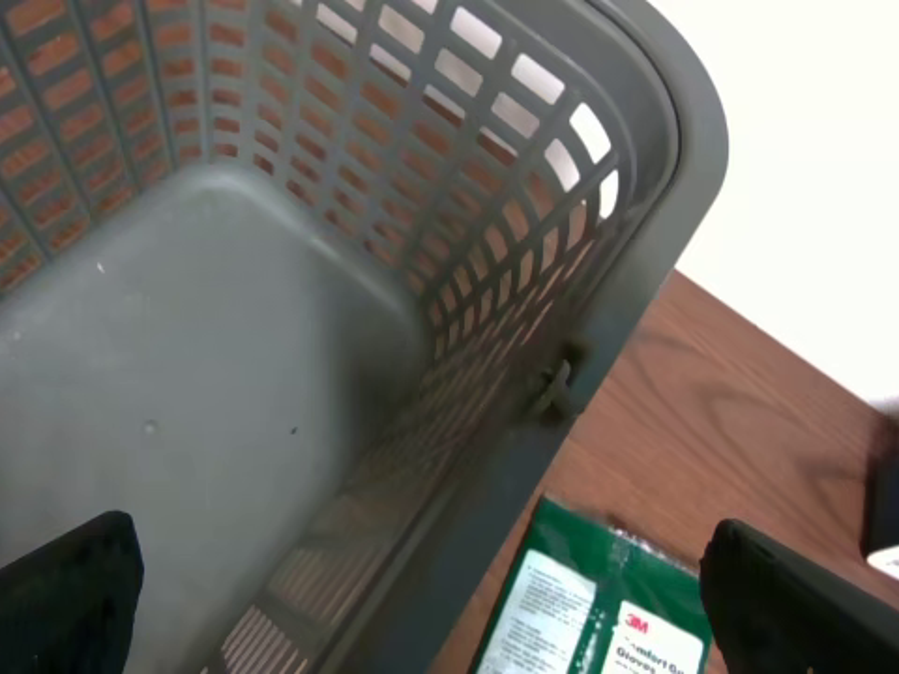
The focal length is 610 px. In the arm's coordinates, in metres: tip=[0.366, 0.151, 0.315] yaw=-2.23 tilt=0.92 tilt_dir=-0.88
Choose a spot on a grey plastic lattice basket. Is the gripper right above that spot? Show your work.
Grey plastic lattice basket: pixel (392, 184)
Where the gripper would land: (277, 596)
Offset right in the image ≈ 0.040 m
Offset up in the image ≈ 0.241 m
Image right, in the arm's axes = (cos(yaw), sin(yaw)) = (cos(-2.23), sin(-2.23)) = (-0.612, -0.790)
Image up, in the arm's axes = (-sin(yaw), cos(yaw)) = (0.790, -0.612)
Move = offset right * image right + offset up * image up = 0.040 * (-0.612, -0.790) + 0.241 * (0.790, -0.612) = (0.166, -0.179) m
Goal = tip + move = (0.366, 0.151) + (0.166, -0.179) = (0.532, -0.028) m
Length of the move = sqrt(0.166^2 + (-0.179)^2) = 0.244 m
Lined up (within 0.02 m)? 0.244 >= 0.02, so no
